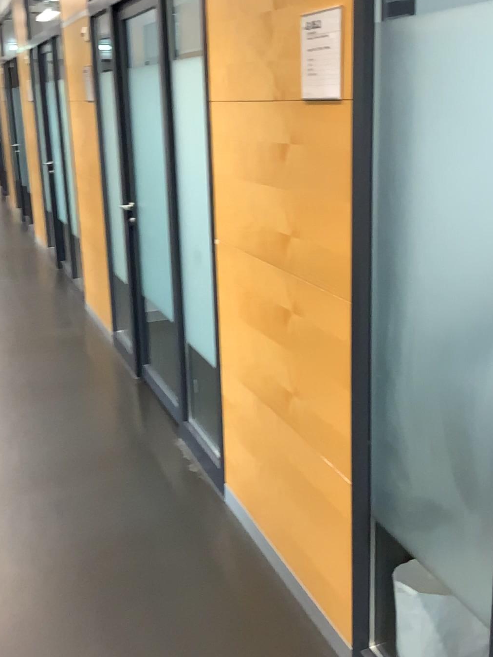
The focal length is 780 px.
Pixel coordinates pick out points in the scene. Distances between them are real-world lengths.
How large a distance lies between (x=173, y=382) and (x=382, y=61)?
2381 millimetres

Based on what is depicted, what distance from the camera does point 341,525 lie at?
7.42 feet

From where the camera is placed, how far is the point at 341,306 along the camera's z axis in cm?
207

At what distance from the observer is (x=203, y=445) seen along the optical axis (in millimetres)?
3504

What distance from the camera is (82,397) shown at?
4.26 m

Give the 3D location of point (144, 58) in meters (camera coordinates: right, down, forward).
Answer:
(-0.43, -1.13, 3.18)

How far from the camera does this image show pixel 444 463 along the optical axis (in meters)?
1.71

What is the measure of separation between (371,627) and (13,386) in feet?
9.21

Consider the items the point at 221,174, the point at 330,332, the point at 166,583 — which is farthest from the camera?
the point at 166,583

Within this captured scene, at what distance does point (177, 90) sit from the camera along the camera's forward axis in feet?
9.12

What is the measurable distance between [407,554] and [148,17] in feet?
7.41

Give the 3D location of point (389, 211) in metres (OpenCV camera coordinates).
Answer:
(0.34, -0.28, 1.83)

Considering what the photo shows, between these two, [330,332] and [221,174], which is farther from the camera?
[221,174]

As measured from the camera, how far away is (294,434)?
2.33 meters

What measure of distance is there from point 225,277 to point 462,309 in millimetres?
1184

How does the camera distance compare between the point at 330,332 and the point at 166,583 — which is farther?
the point at 166,583

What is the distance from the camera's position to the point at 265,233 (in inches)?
94.8

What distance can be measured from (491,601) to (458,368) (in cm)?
45

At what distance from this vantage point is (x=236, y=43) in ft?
7.48

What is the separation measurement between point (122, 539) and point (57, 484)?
54 cm

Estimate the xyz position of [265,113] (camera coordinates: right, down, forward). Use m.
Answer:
(0.06, -0.64, 2.27)

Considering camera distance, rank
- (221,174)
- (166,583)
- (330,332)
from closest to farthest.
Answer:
(330,332) → (221,174) → (166,583)
